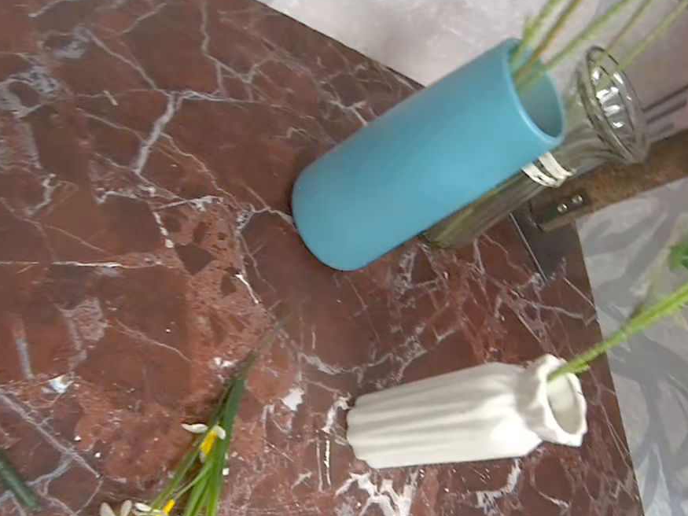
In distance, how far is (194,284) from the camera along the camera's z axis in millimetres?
394

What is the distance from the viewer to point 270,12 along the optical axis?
1.790ft

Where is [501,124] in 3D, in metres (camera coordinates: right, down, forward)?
(0.097, -0.078, 0.343)

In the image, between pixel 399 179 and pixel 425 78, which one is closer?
pixel 399 179

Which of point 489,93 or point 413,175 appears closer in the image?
point 489,93

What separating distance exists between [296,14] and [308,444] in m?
0.413

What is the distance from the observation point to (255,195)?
0.459 meters

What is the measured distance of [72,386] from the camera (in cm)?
31.7

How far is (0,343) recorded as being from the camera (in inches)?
11.76

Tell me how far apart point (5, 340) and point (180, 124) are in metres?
0.208

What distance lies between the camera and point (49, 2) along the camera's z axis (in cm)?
38.8

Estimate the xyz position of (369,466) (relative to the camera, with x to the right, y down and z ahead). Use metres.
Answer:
(0.020, 0.169, 0.449)

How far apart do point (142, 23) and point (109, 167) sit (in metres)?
0.134

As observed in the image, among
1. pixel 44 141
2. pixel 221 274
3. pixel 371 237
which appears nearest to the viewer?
pixel 44 141

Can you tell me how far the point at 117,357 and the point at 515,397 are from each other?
10.21 inches

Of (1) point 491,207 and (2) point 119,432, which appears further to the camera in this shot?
(1) point 491,207

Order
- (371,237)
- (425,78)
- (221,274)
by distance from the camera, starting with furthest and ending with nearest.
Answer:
(425,78) → (371,237) → (221,274)

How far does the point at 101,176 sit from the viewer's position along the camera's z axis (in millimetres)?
373

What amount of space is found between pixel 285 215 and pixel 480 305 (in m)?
0.276

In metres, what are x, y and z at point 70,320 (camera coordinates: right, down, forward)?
(-0.177, 0.038, 0.328)

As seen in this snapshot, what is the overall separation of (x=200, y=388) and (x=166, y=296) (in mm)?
67

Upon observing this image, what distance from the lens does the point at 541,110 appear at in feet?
1.257

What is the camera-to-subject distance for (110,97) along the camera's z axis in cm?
39.8
